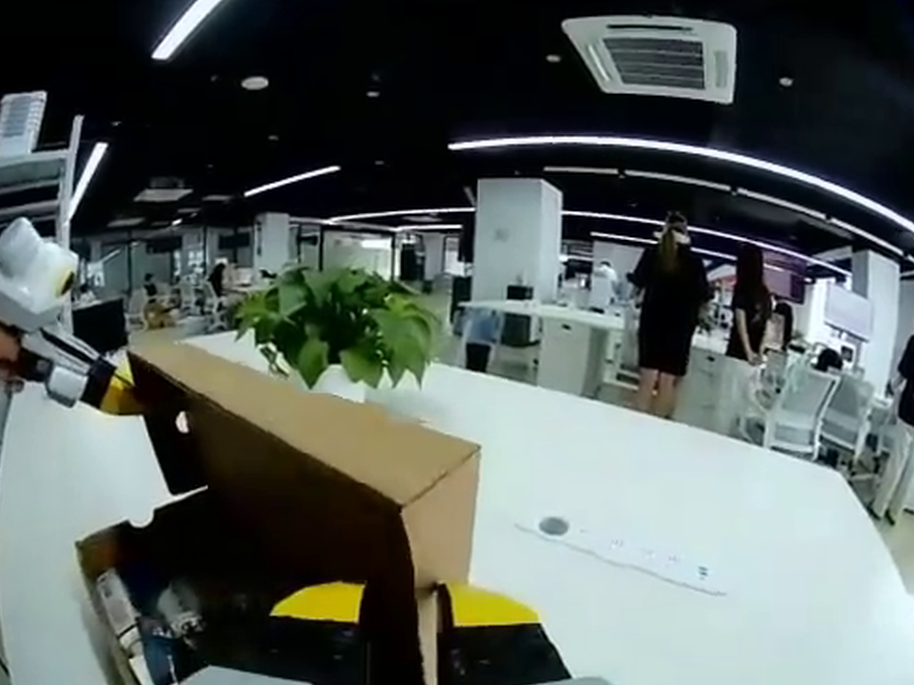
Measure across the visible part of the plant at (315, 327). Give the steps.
True size ~ 36.9 cm
Endpoints: (238, 327), (439, 327)
Apparent size = 439 - 238 = 201 px
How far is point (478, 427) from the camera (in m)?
0.764
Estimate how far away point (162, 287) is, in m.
5.417
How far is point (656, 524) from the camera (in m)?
0.447
